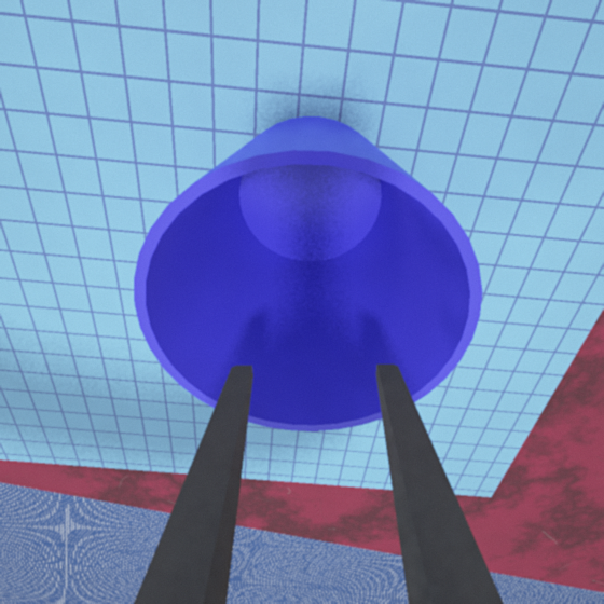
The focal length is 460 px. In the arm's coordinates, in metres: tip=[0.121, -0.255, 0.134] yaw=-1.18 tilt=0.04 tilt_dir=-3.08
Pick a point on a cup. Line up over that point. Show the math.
Cup: at (307, 278)
Where the gripper would land: (315, 233)
Gap right in the picture ~ -0.003 m
Gap up in the picture ~ -0.016 m
Picture right, in the arm's axes = (cos(yaw), sin(yaw)) = (cos(-1.18), sin(-1.18)) = (0.381, -0.925)
Picture up, in the arm's axes = (-sin(yaw), cos(yaw)) = (0.925, 0.381)
Move = gap right * picture right + gap up * picture up = -0.003 * (0.381, -0.925) + (-0.016) * (0.925, 0.381) = (-0.016, -0.003) m
Target = tip + move = (0.121, -0.255) + (-0.016, -0.003) = (0.105, -0.258) m
Length of the move = sqrt((-0.016)**2 + (-0.003)**2) = 0.016 m
Lined up to begin with (within 0.02 m)? 0.016 < 0.02, so yes
